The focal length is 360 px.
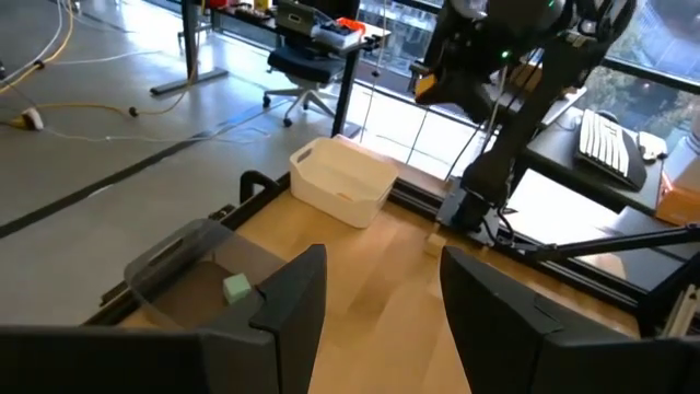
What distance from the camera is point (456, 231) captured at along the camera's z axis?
2.370 feet

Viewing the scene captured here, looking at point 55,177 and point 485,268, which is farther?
point 55,177

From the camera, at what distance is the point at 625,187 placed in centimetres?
89.9

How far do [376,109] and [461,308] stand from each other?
3307mm

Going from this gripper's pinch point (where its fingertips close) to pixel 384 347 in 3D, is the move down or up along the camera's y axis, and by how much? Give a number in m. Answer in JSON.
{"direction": "down", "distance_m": 0.192}

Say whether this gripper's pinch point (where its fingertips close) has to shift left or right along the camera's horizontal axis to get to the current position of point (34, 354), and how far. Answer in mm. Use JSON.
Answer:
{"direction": "left", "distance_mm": 42}

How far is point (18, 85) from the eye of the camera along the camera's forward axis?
252.2 centimetres

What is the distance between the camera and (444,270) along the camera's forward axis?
10.2 cm

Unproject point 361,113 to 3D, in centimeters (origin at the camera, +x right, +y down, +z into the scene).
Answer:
(7.4, -78.1, 313.4)

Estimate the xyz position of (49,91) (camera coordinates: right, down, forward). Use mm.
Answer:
(-2214, -805, 2557)

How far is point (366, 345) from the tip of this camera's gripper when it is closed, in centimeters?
44.0

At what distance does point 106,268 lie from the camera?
1506mm

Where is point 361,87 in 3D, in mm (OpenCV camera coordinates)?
(77, -1066, 3293)

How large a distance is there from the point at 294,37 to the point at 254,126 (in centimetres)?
83.8

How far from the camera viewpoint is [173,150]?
7.454 ft

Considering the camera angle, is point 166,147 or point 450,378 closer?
point 450,378

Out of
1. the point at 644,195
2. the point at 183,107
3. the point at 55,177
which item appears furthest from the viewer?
the point at 183,107

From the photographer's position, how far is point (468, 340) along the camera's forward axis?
0.084 metres

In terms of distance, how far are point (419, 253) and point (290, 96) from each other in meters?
2.782

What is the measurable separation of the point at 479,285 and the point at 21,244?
6.765 feet

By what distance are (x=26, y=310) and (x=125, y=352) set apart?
1779 mm

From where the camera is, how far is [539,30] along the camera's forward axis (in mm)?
400

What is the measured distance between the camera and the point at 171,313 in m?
0.484

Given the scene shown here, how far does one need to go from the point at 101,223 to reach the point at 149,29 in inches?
126.55

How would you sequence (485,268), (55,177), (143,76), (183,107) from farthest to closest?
1. (143,76)
2. (183,107)
3. (55,177)
4. (485,268)

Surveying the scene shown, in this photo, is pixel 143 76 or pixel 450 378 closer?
pixel 450 378

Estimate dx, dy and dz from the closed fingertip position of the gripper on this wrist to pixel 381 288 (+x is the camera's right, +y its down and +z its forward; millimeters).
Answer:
(37, 126, 485)
